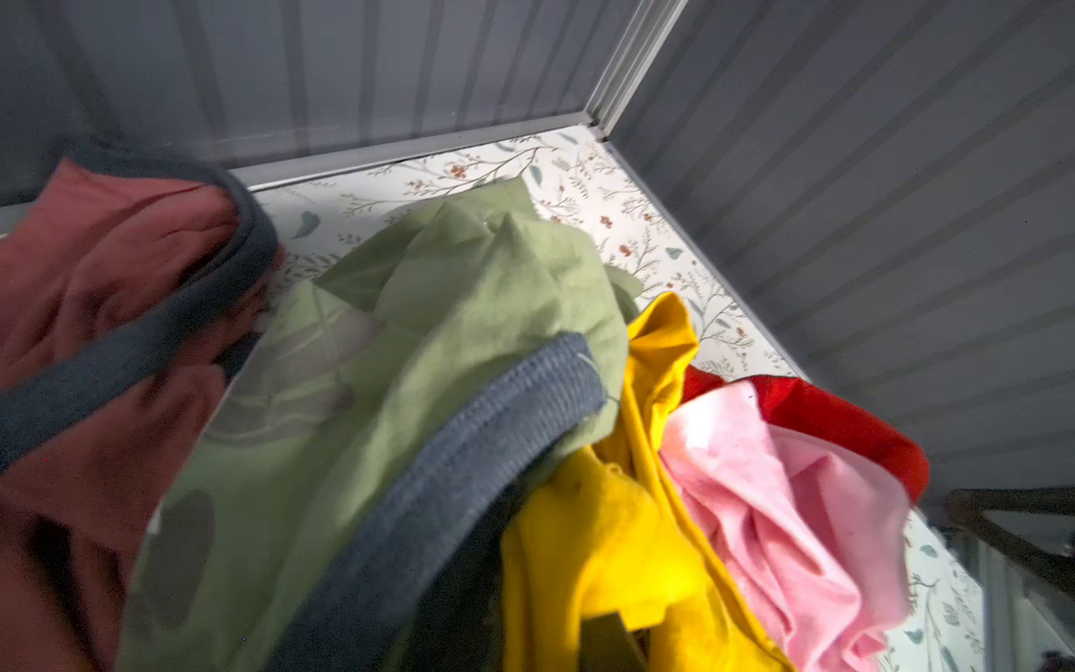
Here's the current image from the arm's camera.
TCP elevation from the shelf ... 16 centimetres
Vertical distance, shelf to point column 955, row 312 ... 13 centimetres
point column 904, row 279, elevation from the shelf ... 12 centimetres
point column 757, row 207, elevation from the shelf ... 5 centimetres
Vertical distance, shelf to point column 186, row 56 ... 6 centimetres
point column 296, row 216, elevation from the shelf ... 0 centimetres
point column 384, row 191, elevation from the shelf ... 0 centimetres
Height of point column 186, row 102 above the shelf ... 3 centimetres
